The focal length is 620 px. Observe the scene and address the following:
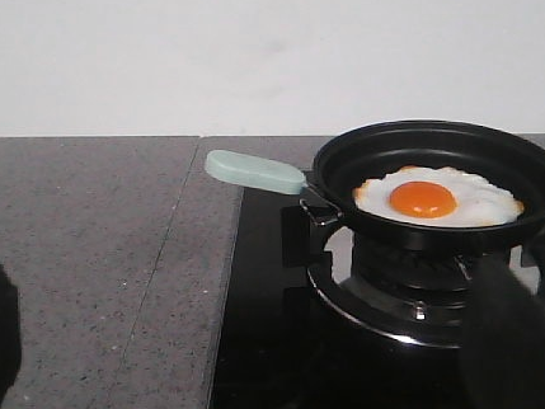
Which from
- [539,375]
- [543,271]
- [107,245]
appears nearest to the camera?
[539,375]

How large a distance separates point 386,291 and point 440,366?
6.4 centimetres

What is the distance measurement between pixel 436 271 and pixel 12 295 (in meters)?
0.350

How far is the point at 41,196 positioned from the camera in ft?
1.968

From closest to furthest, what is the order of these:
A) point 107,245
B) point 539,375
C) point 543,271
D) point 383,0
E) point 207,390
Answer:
1. point 539,375
2. point 207,390
3. point 543,271
4. point 107,245
5. point 383,0

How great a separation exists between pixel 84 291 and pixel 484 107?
0.476 meters

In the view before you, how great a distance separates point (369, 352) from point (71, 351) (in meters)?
0.192

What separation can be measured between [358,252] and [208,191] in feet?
0.652

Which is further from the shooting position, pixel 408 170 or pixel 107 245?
pixel 107 245

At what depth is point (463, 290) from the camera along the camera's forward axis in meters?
0.412

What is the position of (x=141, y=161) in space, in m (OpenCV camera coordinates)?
(-0.141, -0.046, 0.665)

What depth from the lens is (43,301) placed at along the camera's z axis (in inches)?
17.98

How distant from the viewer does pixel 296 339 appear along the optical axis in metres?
0.409

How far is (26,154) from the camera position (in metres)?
0.688

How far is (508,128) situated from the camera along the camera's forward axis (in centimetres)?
71.3

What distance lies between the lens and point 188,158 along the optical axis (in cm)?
67.2

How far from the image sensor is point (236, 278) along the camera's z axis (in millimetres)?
471

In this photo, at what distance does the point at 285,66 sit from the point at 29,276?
0.351 m

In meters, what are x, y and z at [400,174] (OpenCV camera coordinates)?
(0.093, -0.022, 0.455)

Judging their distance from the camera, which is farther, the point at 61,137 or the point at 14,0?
the point at 61,137

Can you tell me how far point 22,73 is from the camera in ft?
2.265

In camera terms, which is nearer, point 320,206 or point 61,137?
point 320,206

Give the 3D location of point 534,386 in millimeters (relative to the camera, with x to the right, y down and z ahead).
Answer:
(34, 24, 85)
